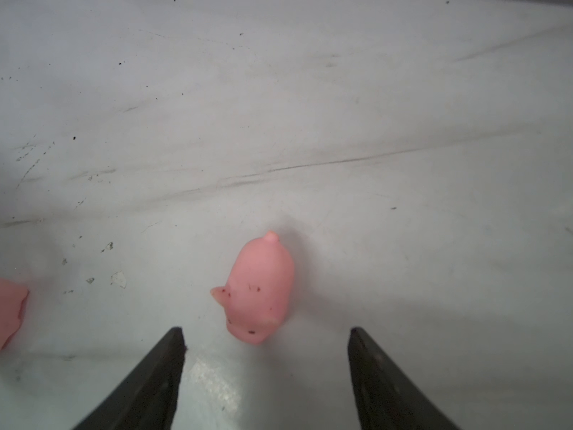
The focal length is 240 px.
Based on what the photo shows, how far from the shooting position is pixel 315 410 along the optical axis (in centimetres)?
11.5

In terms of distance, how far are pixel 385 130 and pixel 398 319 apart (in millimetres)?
94

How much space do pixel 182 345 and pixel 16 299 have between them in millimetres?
150

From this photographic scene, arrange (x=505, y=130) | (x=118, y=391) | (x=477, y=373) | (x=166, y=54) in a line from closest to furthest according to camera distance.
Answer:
(x=118, y=391) < (x=477, y=373) < (x=505, y=130) < (x=166, y=54)

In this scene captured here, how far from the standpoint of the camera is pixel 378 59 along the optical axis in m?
0.156

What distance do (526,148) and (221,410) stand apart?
193 mm

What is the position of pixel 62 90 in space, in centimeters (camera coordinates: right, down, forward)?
(-21.4, -11.0, 20.6)

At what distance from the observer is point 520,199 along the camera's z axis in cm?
12.3

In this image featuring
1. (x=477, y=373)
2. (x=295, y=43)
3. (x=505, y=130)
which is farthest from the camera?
(x=295, y=43)

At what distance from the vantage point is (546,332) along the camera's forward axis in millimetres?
110

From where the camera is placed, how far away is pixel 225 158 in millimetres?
155

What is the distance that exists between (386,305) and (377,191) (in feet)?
0.175

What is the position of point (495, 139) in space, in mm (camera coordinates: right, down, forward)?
(106, -36, 132)

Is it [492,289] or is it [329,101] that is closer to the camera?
[492,289]

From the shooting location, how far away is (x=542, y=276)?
11.4 centimetres

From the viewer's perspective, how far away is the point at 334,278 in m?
0.127

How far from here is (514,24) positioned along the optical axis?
0.147 m

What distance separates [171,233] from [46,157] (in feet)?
0.487

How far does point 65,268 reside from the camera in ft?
0.506

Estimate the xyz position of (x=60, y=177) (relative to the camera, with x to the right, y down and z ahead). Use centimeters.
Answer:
(-18.3, -2.8, 17.7)

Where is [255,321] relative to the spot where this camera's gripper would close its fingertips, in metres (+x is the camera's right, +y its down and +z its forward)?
(-0.005, -0.005, 0.007)

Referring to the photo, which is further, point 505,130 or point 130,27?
point 130,27

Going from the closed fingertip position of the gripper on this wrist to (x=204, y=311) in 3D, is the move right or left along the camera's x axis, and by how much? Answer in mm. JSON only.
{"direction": "left", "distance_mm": 38}

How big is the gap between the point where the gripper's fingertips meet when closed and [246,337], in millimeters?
15

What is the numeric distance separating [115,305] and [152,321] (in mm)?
29

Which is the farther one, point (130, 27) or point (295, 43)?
point (130, 27)

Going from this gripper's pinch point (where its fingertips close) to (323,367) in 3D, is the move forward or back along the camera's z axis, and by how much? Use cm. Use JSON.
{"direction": "forward", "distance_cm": 2.2}
